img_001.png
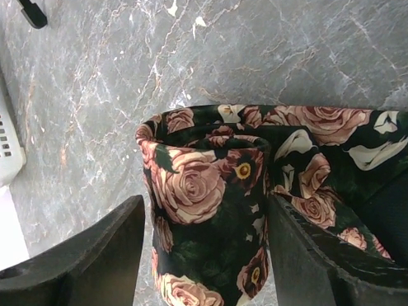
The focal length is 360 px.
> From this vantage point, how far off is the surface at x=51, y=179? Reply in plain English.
Looking through the camera, the surface at x=51, y=179 is about 42 cm away.
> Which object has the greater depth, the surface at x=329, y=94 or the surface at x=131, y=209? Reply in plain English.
Measured from the camera, the farther of the surface at x=329, y=94 and the surface at x=131, y=209 is the surface at x=329, y=94.
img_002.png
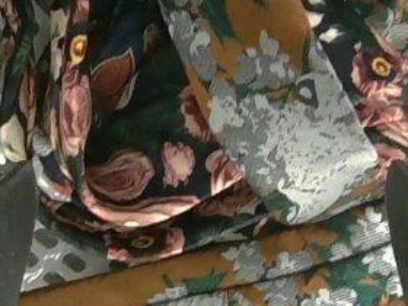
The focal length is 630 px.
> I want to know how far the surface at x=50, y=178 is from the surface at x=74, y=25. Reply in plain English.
The real-world distance between the surface at x=50, y=178 and the surface at x=74, y=25 is approximately 4 cm.
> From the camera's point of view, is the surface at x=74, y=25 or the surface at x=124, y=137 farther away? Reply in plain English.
Of the surface at x=124, y=137 and the surface at x=74, y=25, the one farther from the camera is the surface at x=124, y=137.
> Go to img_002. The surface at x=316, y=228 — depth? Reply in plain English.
Along the camera's viewing axis, the surface at x=316, y=228 is 21 cm out.
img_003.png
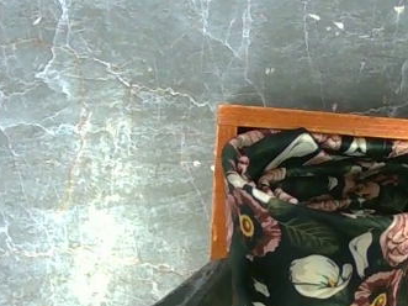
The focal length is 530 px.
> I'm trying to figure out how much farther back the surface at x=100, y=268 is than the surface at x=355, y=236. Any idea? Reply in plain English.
The distance from the camera to the surface at x=100, y=268 minus the distance to the surface at x=355, y=236 comes out to 11 cm.
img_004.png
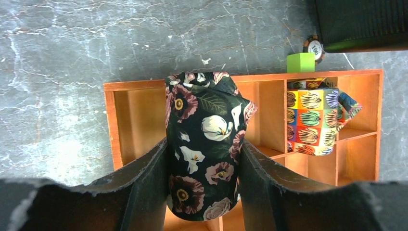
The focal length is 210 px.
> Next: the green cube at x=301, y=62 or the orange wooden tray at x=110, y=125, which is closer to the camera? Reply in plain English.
The green cube at x=301, y=62 and the orange wooden tray at x=110, y=125 differ in depth, and the closer of them is the orange wooden tray.
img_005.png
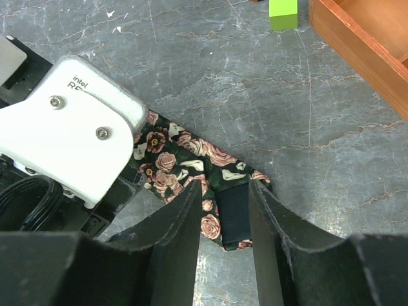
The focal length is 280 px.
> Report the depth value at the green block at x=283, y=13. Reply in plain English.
The camera is separated from the green block at x=283, y=13 by 24 cm.
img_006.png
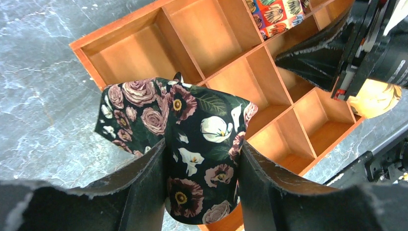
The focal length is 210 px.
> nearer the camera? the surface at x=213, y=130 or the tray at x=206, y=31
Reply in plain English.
Comparing the surface at x=213, y=130 with the tray at x=206, y=31, the nearer to the camera is the surface at x=213, y=130.
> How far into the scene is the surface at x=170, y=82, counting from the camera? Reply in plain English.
Measured from the camera, the surface at x=170, y=82 is 11 cm away.
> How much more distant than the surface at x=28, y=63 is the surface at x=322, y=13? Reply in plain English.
Seen from the camera, the surface at x=322, y=13 lies further off than the surface at x=28, y=63 by about 11 cm.
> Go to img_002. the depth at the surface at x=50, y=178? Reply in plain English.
From the lens, the surface at x=50, y=178 is about 16 cm away.
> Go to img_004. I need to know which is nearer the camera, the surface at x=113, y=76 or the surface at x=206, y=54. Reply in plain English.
Of the surface at x=113, y=76 and the surface at x=206, y=54, the lower depth value goes to the surface at x=113, y=76.
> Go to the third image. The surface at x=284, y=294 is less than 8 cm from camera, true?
no
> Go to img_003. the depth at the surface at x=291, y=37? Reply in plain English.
Relative to the camera, the surface at x=291, y=37 sits at a depth of 22 cm.
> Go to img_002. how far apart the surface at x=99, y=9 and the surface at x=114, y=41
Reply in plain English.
The estimated distance from the surface at x=114, y=41 to the surface at x=99, y=9 is 1 cm.
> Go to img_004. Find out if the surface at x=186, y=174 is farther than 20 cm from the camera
no
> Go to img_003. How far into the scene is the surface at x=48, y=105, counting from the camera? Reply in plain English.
The surface at x=48, y=105 lies at roughly 23 cm from the camera.
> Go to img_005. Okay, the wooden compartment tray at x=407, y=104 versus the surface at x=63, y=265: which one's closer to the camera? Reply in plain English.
Of the wooden compartment tray at x=407, y=104 and the surface at x=63, y=265, the camera is closer to the surface at x=63, y=265.
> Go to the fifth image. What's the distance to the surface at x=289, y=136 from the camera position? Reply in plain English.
From where the picture was taken, the surface at x=289, y=136 is about 25 cm away.
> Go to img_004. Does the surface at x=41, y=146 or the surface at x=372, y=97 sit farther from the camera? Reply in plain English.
Measured from the camera, the farther of the surface at x=41, y=146 and the surface at x=372, y=97 is the surface at x=372, y=97.
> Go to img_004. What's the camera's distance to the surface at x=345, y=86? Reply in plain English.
The estimated depth of the surface at x=345, y=86 from the camera is 32 cm.
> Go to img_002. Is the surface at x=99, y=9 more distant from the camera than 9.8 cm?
yes
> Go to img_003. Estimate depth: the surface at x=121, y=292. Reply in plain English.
The estimated depth of the surface at x=121, y=292 from the camera is 23 cm.
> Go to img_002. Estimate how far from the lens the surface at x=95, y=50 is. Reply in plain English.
The z-distance from the camera to the surface at x=95, y=50 is 19 cm.
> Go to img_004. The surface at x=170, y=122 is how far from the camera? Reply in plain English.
The z-distance from the camera to the surface at x=170, y=122 is 12 cm.
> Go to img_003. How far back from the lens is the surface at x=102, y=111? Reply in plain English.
The z-distance from the camera to the surface at x=102, y=111 is 22 cm.
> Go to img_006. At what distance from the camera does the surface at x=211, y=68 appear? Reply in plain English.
By my estimate, the surface at x=211, y=68 is 27 cm from the camera.
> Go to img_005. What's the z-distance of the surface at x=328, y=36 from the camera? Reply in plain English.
The estimated depth of the surface at x=328, y=36 from the camera is 24 cm.
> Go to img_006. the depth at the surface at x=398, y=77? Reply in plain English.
In camera coordinates, the surface at x=398, y=77 has a depth of 19 cm.
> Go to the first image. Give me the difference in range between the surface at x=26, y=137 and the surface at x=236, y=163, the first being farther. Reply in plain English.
Relative to the camera, the surface at x=26, y=137 is deeper than the surface at x=236, y=163 by 34 cm.
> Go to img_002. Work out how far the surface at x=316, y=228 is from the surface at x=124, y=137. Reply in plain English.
The real-world distance between the surface at x=316, y=228 and the surface at x=124, y=137 is approximately 8 cm.
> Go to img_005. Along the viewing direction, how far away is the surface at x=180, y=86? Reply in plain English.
By my estimate, the surface at x=180, y=86 is 29 cm from the camera.
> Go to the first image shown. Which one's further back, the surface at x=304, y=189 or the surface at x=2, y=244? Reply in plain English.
Of the surface at x=304, y=189 and the surface at x=2, y=244, the one with the larger depth is the surface at x=2, y=244.
